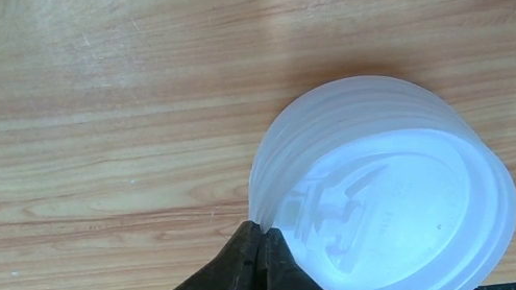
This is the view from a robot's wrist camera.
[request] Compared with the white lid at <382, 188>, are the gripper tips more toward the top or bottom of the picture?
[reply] Bottom
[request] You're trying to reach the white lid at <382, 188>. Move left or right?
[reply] Right
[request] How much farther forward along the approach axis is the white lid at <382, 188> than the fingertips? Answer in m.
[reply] 0.012 meters
